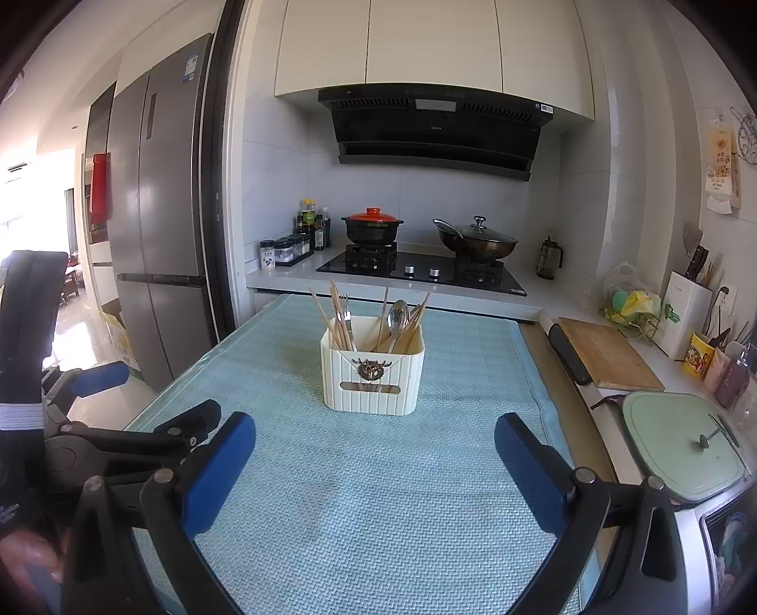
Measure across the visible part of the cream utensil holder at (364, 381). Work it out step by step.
True size ≈ 15.2 cm
Edge pixels: (321, 360), (421, 370)
Size in pixels = √((421 - 321)² + (370 - 360)²) = 100 px
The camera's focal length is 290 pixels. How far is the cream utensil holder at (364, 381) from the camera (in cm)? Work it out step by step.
Distance from the camera = focal length · true size / size in pixels = 290 · 15.2 / 100 = 44.1 cm
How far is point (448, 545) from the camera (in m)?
0.265
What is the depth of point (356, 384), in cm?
45.0
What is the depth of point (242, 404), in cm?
47.4
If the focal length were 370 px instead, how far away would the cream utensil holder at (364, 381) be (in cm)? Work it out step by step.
Distance from the camera = focal length · true size / size in pixels = 370 · 15.2 / 100 = 56.2 cm
